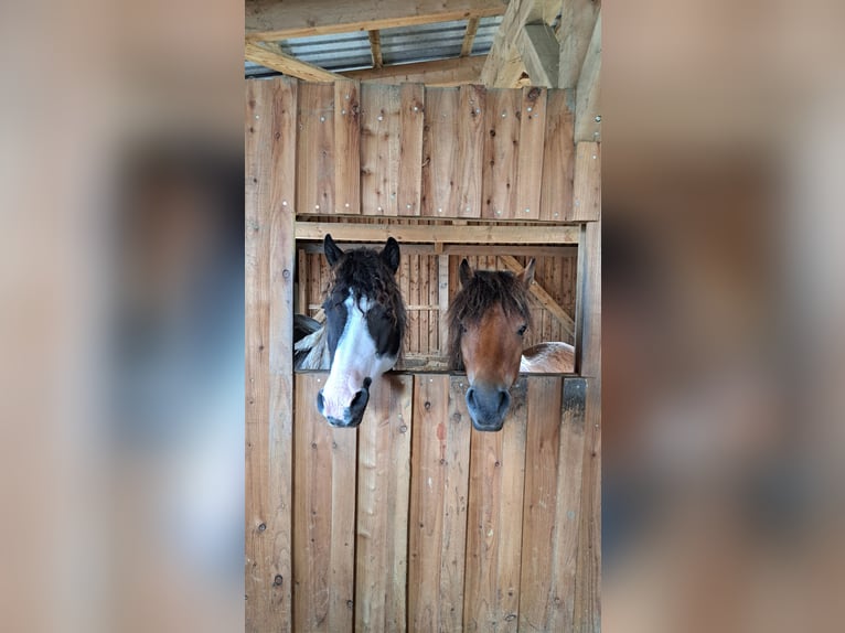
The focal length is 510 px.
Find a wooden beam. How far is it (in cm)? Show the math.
Pixel: (439, 233)
Endpoints: (296, 231), (578, 235)
Span in pixels = sqrt((578 - 296)^2 + (235 - 231)^2) = 282 px
Physical span ≈ 118.0 cm
Distance = focal length * physical span / span in pixels = 510 * 118.0 / 282 = 213.4 cm
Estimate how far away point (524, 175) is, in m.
1.353
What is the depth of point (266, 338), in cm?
132.0
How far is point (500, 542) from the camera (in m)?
1.399
